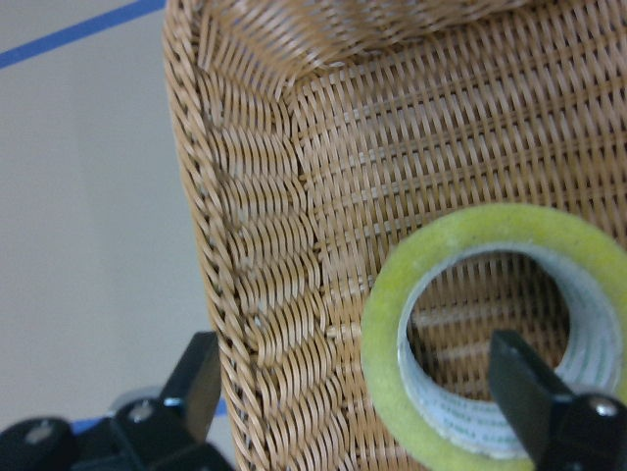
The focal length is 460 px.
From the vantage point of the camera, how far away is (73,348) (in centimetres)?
28.9

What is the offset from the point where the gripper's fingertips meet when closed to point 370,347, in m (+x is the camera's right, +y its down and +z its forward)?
(0.008, 0.006, 0.021)

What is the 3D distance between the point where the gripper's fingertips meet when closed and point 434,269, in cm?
4.3

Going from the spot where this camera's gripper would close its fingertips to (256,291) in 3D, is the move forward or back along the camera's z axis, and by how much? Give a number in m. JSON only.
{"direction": "forward", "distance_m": 0.042}

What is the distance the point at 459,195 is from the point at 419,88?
5.5cm

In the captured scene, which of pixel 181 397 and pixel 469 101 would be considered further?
pixel 469 101

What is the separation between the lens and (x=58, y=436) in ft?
0.303

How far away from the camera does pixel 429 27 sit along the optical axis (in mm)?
215

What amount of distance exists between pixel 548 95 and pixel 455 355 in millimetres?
130

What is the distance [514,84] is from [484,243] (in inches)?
3.50

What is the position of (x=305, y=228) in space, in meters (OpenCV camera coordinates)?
(-0.008, -0.003, 0.234)

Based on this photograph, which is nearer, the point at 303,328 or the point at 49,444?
the point at 49,444

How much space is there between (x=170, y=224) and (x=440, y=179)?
156mm

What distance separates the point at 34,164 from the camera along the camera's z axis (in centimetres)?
29.1

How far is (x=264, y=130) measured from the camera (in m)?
0.225

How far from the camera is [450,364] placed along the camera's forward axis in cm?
22.5

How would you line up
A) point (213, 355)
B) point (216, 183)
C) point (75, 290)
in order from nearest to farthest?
point (213, 355)
point (216, 183)
point (75, 290)

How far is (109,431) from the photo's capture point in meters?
0.095

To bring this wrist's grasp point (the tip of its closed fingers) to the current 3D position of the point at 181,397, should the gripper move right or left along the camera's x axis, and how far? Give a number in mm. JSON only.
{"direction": "left", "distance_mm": 45}

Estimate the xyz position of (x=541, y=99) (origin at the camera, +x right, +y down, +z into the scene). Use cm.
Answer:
(10.0, -6.1, 20.9)

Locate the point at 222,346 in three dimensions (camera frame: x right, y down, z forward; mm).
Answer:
(-41, 47, 190)

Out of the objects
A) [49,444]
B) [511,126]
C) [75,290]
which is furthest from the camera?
[75,290]

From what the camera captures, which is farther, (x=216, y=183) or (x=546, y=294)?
(x=546, y=294)

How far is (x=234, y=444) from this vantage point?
0.191 meters

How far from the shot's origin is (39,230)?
0.292m

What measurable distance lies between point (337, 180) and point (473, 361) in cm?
11.2
